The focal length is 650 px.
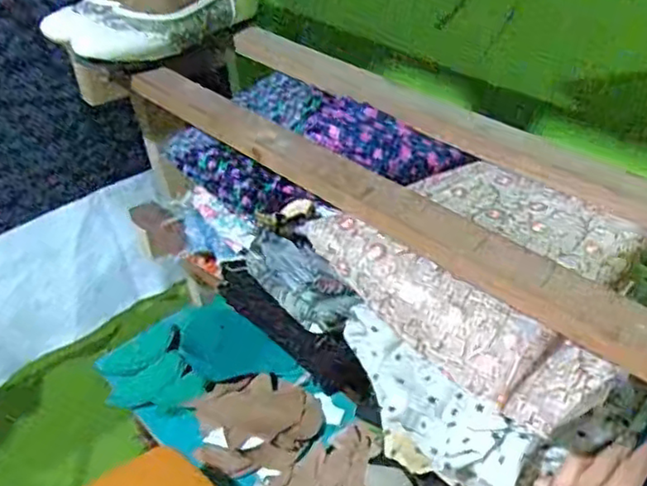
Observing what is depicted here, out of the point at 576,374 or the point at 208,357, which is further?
the point at 208,357

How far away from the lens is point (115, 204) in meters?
1.045

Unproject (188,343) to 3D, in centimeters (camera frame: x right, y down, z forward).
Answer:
(-21.7, 16.2, 105.2)

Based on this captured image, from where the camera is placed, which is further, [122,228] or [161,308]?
[161,308]

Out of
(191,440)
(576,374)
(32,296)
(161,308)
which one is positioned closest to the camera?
(576,374)

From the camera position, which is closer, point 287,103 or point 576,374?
point 576,374

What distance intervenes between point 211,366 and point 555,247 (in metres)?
0.671

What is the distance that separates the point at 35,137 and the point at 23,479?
59.6 cm

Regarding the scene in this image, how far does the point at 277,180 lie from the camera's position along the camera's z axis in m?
0.659

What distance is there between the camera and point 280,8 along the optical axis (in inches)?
32.78

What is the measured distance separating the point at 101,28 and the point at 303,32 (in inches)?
10.34

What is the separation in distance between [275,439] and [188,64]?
50.8 cm

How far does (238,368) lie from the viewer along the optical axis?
1.005 meters

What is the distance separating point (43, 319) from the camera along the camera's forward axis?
3.386 ft

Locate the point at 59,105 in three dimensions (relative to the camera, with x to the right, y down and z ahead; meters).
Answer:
(-0.377, -0.196, 0.961)

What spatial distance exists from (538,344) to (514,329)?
0.019m

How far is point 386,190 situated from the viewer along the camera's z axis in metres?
0.506

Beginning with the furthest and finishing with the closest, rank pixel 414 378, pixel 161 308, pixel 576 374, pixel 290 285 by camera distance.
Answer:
pixel 161 308 → pixel 290 285 → pixel 414 378 → pixel 576 374

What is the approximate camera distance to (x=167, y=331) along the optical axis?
1.091 meters

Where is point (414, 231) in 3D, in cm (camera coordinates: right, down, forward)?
(6.9, -0.9, 48.9)

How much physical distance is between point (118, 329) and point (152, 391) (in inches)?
7.94

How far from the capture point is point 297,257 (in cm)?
65.9

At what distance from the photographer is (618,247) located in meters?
0.479
